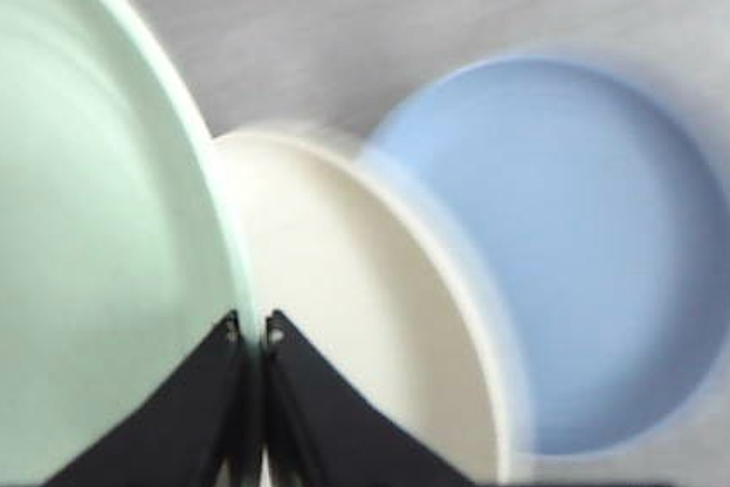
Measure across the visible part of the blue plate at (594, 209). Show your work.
Actual size ≈ 18.3 cm
Opposite edges: (489, 63), (678, 407)
Size in the image = √((678 - 489)² + (407 - 63)²) = 393 px
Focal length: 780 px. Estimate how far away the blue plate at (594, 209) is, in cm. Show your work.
Distance = focal length × actual size / size in the image = 780 × 18.3 / 393 = 36.3 cm
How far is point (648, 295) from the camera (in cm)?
37.0
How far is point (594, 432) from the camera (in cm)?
37.4
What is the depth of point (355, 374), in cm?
31.4
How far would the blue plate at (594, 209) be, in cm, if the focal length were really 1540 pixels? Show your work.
Distance = focal length × actual size / size in the image = 1540 × 18.3 / 393 = 71.7 cm
